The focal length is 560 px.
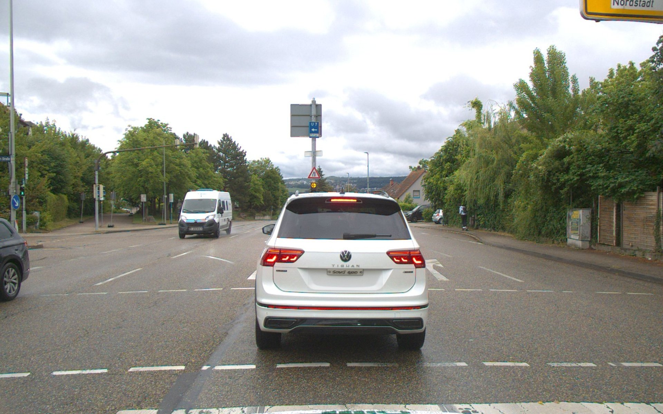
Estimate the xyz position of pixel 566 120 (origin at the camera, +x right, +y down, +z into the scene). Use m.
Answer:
(10.05, -3.47, 24.44)

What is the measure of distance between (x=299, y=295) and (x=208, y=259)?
12128 millimetres

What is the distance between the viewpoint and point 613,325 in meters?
7.55

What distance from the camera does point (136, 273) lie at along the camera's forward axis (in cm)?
1326

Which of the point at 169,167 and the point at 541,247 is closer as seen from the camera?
the point at 541,247

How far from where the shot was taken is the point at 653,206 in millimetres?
16970

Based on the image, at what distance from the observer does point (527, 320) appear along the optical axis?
7749mm

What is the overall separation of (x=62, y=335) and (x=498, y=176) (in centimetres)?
2865

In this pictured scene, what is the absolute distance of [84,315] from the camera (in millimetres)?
8236

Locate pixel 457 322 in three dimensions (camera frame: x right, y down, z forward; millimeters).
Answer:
(1634, 1529, 7538)

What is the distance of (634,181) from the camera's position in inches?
692

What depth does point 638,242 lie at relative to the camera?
702 inches

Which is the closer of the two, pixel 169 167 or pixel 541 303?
pixel 541 303

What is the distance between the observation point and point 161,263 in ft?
51.2

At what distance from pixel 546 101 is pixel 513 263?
10.1 m

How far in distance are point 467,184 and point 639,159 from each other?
48.2 feet

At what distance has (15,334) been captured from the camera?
7.00 metres

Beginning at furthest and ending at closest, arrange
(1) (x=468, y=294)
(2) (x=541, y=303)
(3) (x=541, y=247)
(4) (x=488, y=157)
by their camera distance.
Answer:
(4) (x=488, y=157), (3) (x=541, y=247), (1) (x=468, y=294), (2) (x=541, y=303)

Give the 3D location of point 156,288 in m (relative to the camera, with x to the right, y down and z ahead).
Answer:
(-3.45, 1.54, 10.65)

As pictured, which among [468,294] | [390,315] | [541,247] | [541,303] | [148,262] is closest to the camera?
[390,315]

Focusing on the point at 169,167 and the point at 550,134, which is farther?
the point at 169,167

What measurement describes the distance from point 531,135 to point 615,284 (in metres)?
12.1

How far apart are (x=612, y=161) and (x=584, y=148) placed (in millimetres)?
1653
